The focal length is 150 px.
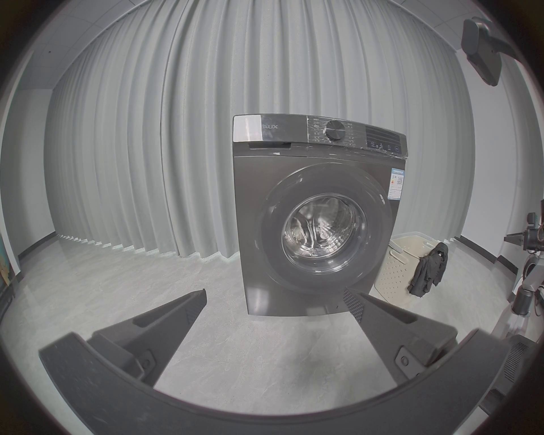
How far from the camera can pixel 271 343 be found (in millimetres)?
516

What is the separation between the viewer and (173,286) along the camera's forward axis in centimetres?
78.8

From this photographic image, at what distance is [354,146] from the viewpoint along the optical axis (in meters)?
0.372

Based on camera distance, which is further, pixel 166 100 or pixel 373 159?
pixel 166 100

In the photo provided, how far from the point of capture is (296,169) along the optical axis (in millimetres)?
410

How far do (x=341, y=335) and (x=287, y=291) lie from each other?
0.348 m

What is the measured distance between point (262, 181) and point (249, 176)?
4.1cm

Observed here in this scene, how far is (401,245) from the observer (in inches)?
29.06

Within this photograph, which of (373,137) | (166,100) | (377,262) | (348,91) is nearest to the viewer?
(373,137)

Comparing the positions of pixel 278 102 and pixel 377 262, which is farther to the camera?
pixel 278 102

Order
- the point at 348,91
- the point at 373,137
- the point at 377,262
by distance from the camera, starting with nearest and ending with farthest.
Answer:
the point at 373,137 → the point at 377,262 → the point at 348,91

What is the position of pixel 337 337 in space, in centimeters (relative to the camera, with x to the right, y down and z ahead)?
(29.9, 54.5, 51.3)

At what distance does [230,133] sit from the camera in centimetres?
86.8

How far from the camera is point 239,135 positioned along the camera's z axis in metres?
0.375

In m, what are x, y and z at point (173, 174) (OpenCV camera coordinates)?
(-0.683, -0.295, 0.889)

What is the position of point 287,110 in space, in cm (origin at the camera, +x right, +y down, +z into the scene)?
(9.9, -67.5, 80.2)

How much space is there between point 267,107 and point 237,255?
1.087m

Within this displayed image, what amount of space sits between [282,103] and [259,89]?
0.198 meters

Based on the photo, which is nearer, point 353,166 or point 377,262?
point 353,166

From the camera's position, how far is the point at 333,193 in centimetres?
41.4

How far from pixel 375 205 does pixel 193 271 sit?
1.122 m

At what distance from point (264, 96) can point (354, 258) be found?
102.3 centimetres

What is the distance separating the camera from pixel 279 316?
0.643m
